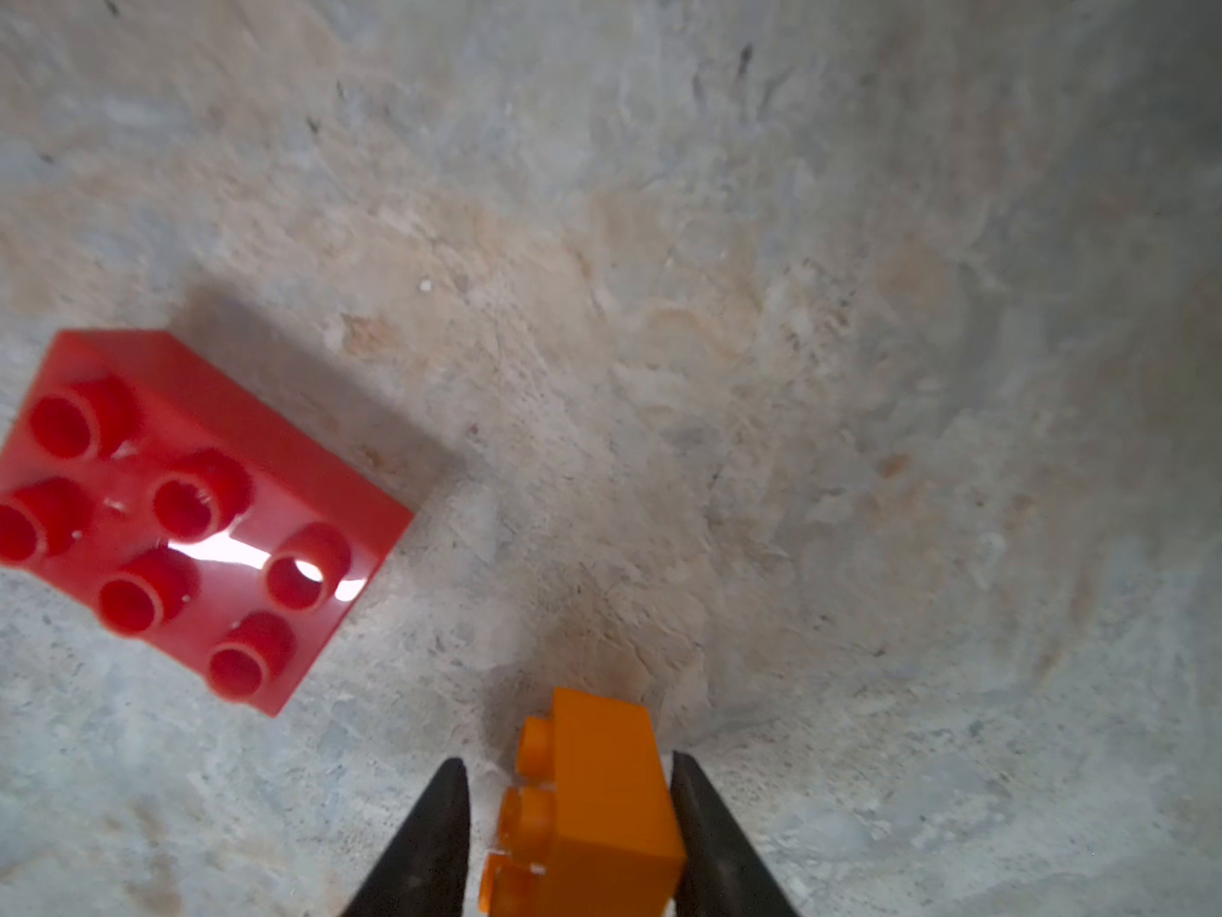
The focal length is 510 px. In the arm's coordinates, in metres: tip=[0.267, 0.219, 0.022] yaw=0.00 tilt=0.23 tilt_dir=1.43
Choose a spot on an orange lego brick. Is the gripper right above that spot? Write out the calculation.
Orange lego brick: pixel (592, 851)
Going straight down, the gripper lands at: (565, 778)
Error right in the picture ≈ 0.003 m
Error up in the picture ≈ 0.007 m (as if seen from straight overhead; perspective puts the point's pixel below the landing spot)
Picture right, in the arm's axes = (cos(yaw), sin(yaw)) = (cos(0.00), sin(0.00)) = (1.000, 0.000)
Picture up, in the arm's axes = (-sin(yaw), cos(yaw)) = (0.000, 1.000)
Move = error right × picture right + error up × picture up = 0.003 × (1.000, 0.000) + 0.007 × (0.000, 1.000) = (0.003, 0.007) m
Target = tip + move = (0.267, 0.219) + (0.003, 0.007) = (0.270, 0.226) m
Length of the move = √(0.003² + 0.007²) = 0.008 m
Lined up (within 0.02 m)? 0.008 < 0.02, so yes
